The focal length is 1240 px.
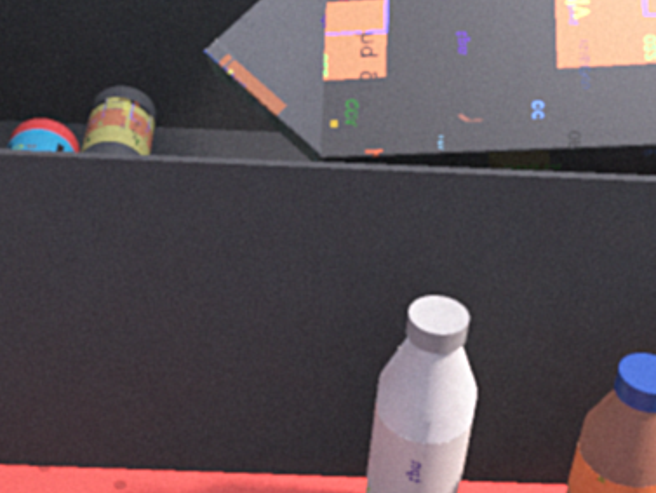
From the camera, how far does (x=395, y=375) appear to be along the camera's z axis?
2.098 ft

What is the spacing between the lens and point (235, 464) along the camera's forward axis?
740 mm

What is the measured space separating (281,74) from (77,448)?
0.26m

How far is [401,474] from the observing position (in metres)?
0.66

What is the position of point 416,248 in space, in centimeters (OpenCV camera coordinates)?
(4.6, 0.1, 64.9)

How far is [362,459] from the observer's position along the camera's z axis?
29.14 inches

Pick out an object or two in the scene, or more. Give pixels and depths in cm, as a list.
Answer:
- bottle (420,436): 64.1 cm

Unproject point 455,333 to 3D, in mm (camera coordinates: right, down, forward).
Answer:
(63, 43, 616)

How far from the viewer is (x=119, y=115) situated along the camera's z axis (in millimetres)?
958

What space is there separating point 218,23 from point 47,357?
0.40 meters

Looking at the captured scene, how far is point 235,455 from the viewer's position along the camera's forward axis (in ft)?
2.41

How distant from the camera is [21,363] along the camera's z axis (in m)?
0.69

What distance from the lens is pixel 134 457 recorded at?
0.73 meters
